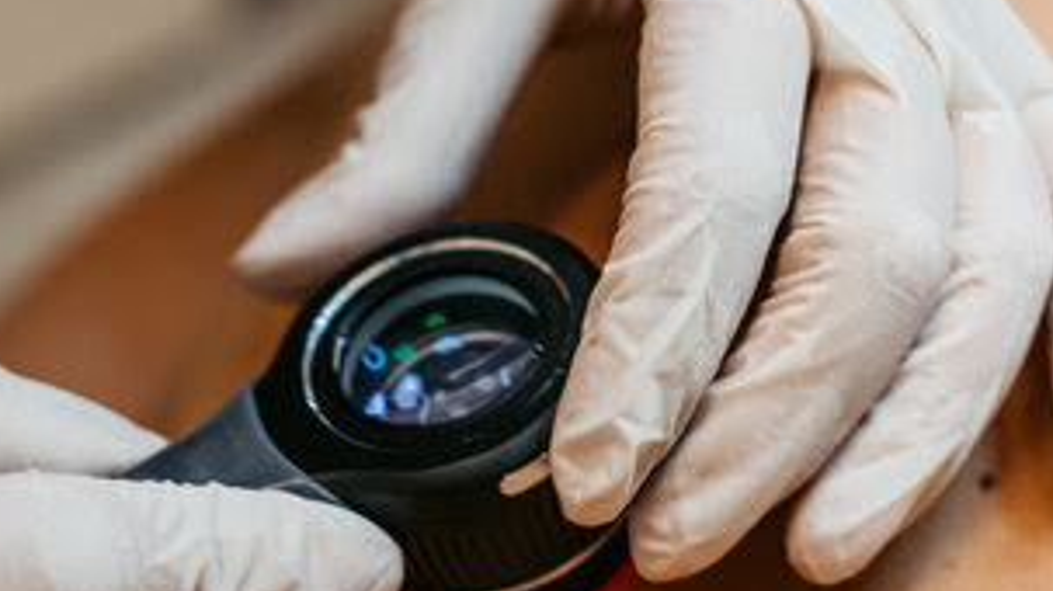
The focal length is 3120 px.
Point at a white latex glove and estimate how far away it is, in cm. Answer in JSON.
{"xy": [755, 99], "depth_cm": 41.9}
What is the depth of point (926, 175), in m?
0.418
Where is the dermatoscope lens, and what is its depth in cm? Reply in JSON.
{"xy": [439, 352], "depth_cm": 41.7}
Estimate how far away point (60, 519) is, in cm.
38.0
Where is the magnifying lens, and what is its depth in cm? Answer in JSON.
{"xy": [408, 432], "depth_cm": 39.8}
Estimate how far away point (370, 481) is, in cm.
39.4
